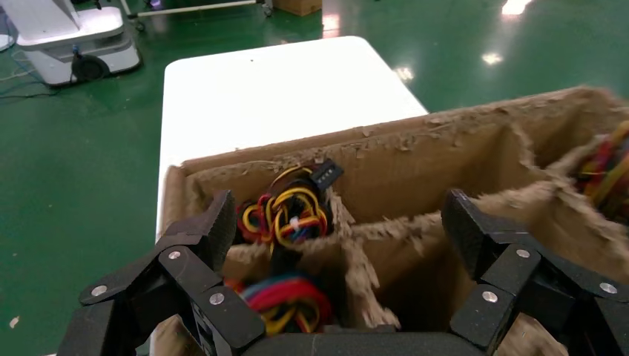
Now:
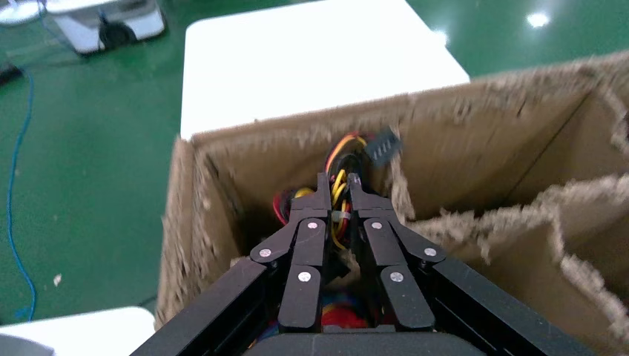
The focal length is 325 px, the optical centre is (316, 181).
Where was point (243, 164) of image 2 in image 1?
[226, 187]
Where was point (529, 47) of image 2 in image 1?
[485, 83]
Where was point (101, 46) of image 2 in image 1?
[73, 79]
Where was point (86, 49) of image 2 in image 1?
[57, 81]
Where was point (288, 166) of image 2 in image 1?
[264, 188]
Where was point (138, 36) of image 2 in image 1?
[112, 70]
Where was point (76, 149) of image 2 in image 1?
[42, 182]
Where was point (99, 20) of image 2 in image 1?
[73, 54]
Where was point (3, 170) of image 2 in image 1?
out of view
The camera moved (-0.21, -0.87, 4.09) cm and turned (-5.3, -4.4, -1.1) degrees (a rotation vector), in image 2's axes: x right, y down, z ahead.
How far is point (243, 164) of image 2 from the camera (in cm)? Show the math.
Same point in image 1: (226, 187)
Lens distortion: small
Corrected for the turn = (226, 187) rotated by (5.3, 4.4, 1.1) degrees = (252, 156)
Parallax in x = 252 - 243 = 9 px, too small to triangulate
Depth by eye ≈ 22.3 cm
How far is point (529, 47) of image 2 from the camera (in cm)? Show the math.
Same point in image 1: (485, 83)
Lens distortion: small
Corrected for the turn = (485, 83) rotated by (5.3, 4.4, 1.1) degrees = (527, 48)
Parallax in x = 527 - 529 = -2 px, too small to triangulate
Depth by eye ≈ 179.9 cm
